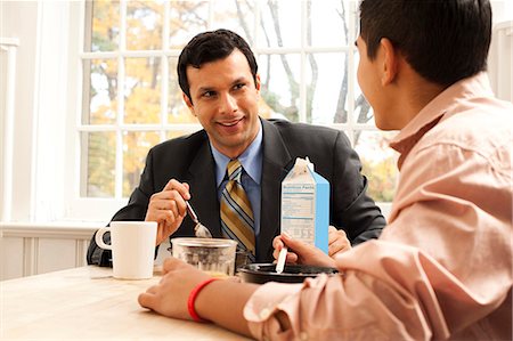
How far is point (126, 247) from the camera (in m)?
1.452
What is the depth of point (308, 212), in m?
1.367
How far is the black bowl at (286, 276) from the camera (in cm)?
109.3
